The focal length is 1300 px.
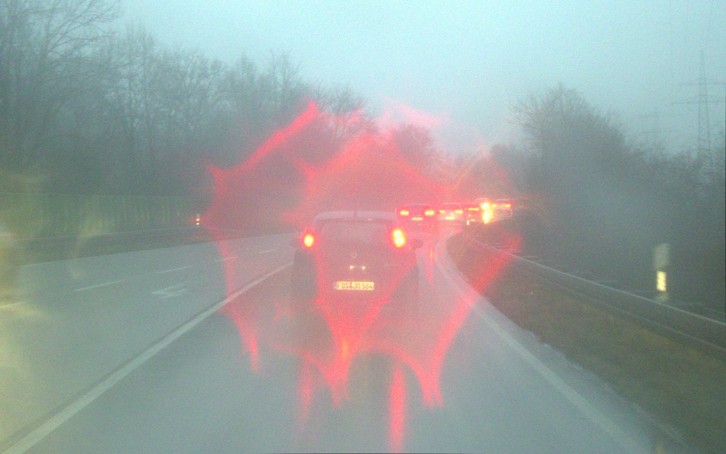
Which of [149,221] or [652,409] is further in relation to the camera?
[149,221]

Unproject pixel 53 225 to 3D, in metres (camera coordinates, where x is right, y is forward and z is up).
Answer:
(-8.60, 36.21, -0.09)

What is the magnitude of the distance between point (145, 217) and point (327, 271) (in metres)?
30.7

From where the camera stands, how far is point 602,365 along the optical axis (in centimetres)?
1229

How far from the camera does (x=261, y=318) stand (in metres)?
15.5

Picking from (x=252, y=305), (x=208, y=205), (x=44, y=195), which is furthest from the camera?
(x=208, y=205)

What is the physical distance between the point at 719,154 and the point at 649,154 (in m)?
7.90

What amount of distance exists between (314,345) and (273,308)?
67 cm

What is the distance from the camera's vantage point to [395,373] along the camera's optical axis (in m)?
15.4

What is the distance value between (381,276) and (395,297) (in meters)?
0.30

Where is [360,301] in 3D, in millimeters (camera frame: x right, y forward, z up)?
(-5, 15449, -936)

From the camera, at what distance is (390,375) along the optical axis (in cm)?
1535

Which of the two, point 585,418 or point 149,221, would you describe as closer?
point 585,418

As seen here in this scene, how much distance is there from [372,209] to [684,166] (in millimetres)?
13208

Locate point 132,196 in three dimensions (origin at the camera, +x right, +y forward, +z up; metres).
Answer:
(-7.75, 44.06, 0.89)

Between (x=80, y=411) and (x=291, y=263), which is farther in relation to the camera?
(x=291, y=263)

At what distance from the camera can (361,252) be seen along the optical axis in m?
15.5

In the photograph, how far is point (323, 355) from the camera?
15.5m

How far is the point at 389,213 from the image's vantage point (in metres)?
15.8

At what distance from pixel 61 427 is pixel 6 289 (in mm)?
10352

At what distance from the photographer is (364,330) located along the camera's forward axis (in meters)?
15.5

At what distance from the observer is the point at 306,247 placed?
15.3m

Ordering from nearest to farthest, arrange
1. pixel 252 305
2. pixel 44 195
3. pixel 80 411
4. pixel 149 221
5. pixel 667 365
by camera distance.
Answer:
pixel 80 411
pixel 667 365
pixel 252 305
pixel 44 195
pixel 149 221
